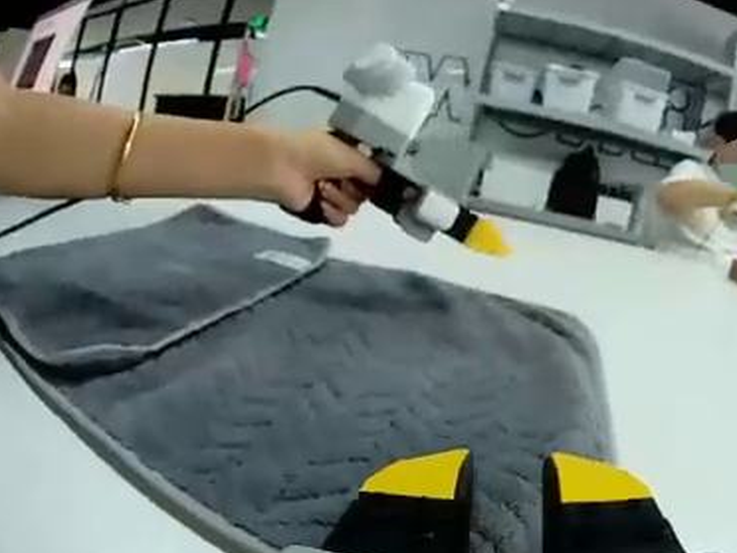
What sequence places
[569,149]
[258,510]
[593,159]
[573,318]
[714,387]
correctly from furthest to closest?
1. [569,149]
2. [593,159]
3. [573,318]
4. [714,387]
5. [258,510]

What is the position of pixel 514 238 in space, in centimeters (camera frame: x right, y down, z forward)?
(28.7, -7.5, 79.4)

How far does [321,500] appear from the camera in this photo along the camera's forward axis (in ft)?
0.458

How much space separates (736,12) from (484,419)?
13.309 feet

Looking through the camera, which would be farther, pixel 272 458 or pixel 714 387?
pixel 714 387

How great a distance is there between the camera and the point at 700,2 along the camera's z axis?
2.073 metres

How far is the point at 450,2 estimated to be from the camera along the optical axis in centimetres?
278.7

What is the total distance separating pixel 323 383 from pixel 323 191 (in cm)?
16.7

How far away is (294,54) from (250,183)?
130.22 inches

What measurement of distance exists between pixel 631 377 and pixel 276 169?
30.0cm

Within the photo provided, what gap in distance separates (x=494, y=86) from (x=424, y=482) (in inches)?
106.49

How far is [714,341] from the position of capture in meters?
0.329

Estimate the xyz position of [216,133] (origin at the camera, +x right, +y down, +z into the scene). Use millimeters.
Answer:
(-112, -96, 272)

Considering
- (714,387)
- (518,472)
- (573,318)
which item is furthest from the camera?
(573,318)

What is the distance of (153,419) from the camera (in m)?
0.165

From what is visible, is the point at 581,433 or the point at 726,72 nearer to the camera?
the point at 581,433

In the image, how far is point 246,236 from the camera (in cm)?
46.9

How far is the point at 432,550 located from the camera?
66 mm

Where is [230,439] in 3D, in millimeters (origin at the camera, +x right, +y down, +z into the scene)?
(-63, 67, 165)

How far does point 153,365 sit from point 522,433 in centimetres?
19.3

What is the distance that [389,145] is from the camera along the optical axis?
30.7cm

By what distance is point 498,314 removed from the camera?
339mm

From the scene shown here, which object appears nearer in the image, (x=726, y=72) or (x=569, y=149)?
(x=726, y=72)
